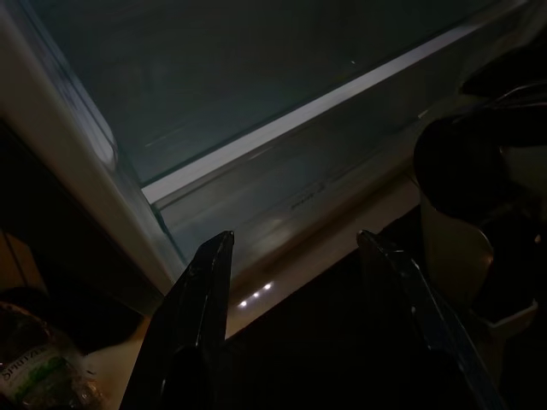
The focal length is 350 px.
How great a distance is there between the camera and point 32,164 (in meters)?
0.110

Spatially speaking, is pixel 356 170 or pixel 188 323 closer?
pixel 188 323

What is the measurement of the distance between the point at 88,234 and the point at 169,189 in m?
0.076

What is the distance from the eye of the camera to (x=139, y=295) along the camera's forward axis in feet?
0.787

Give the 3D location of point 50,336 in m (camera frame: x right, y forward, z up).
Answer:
(-0.280, 0.429, -0.165)

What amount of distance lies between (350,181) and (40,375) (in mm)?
456

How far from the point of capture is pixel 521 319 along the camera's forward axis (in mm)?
382

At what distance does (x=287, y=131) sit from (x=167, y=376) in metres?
0.237

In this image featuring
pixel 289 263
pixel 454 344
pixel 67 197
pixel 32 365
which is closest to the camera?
pixel 454 344

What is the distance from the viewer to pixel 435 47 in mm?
336

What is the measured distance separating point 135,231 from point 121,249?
1.4cm

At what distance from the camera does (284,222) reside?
0.470 m

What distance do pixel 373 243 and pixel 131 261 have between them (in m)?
0.151

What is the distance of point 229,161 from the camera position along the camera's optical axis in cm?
24.1

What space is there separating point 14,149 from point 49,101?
0.019 m

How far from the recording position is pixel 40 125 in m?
0.102

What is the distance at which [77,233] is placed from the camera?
15.0cm

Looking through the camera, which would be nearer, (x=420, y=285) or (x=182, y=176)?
(x=420, y=285)

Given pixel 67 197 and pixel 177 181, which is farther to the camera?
pixel 177 181

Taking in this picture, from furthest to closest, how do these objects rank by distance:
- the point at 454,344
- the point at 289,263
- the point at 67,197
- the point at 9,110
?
the point at 289,263 > the point at 67,197 > the point at 9,110 > the point at 454,344

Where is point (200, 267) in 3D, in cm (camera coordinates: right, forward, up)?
(-1.9, 8.6, -1.6)

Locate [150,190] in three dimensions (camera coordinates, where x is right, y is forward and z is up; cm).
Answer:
(-8.1, 22.5, 0.9)

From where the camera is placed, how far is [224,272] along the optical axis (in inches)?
3.84
